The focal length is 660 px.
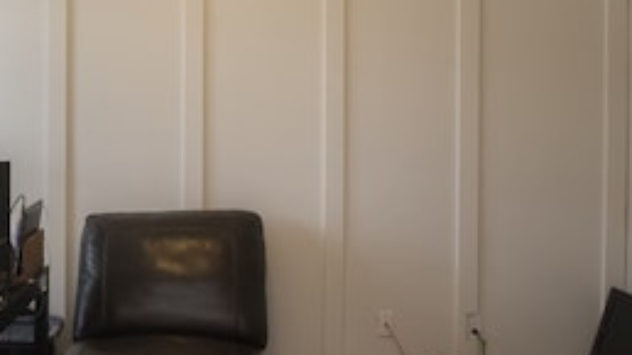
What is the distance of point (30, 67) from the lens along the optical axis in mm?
2995

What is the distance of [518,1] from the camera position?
3.37m

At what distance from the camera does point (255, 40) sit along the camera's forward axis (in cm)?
317

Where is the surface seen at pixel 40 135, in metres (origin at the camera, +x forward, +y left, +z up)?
(3.04, 1.34, 0.19)

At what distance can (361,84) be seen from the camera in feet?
10.8

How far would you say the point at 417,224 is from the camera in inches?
134

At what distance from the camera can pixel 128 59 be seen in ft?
10.1

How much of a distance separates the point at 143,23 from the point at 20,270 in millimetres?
1331

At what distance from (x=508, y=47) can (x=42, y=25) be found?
2215 mm

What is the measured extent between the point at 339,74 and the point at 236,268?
1025 millimetres

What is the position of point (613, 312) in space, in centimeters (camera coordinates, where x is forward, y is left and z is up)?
(344, -123, -56)

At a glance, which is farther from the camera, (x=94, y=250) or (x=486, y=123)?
(x=486, y=123)

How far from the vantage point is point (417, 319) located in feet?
11.3

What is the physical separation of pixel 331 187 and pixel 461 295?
0.78 metres

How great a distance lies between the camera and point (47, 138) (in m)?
3.04

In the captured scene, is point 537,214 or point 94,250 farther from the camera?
point 537,214

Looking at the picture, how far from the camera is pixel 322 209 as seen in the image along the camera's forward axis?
10.8 feet

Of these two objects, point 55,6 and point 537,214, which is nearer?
point 55,6

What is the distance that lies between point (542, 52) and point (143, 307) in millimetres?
2183

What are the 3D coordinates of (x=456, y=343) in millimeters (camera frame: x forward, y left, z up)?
(3493, -600, -756)

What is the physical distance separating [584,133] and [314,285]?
4.68 feet
